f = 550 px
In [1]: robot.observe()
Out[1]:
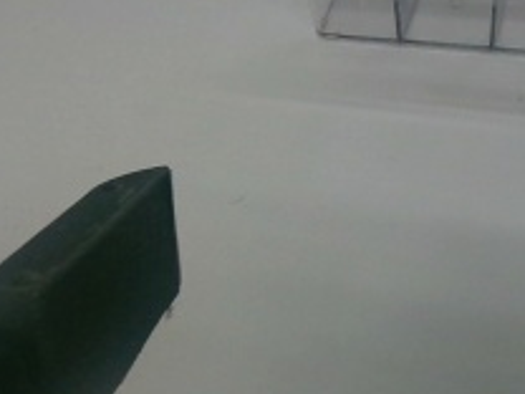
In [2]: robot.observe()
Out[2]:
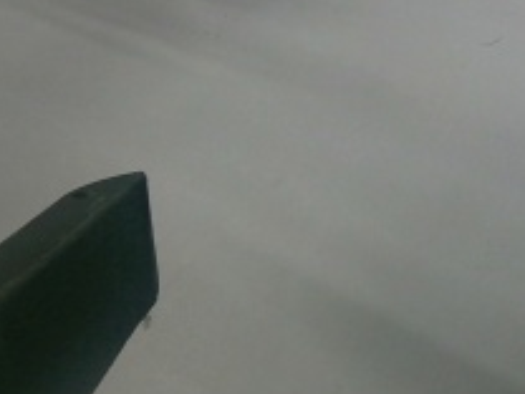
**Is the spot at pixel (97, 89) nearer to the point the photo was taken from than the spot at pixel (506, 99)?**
No

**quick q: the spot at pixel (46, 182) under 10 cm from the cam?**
No

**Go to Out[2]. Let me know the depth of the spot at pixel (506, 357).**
Roughly 12.2 cm

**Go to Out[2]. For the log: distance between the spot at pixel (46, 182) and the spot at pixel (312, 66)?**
Roughly 9.3 cm

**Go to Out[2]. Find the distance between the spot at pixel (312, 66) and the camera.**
Roughly 17.7 cm

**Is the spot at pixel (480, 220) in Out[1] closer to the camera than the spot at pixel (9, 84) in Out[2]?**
Yes

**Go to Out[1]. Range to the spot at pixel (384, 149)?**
Roughly 21.5 cm

